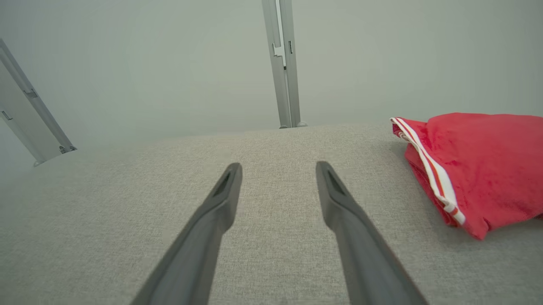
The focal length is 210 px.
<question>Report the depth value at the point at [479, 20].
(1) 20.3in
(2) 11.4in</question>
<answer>1</answer>
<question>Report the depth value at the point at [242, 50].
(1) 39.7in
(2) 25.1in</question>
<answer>2</answer>
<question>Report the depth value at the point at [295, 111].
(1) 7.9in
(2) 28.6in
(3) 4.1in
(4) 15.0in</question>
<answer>2</answer>
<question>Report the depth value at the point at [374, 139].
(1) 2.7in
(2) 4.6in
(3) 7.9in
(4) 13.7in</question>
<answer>4</answer>
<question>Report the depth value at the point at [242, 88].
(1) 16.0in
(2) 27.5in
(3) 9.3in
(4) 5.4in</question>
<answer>2</answer>
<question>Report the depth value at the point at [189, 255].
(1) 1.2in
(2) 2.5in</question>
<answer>2</answer>
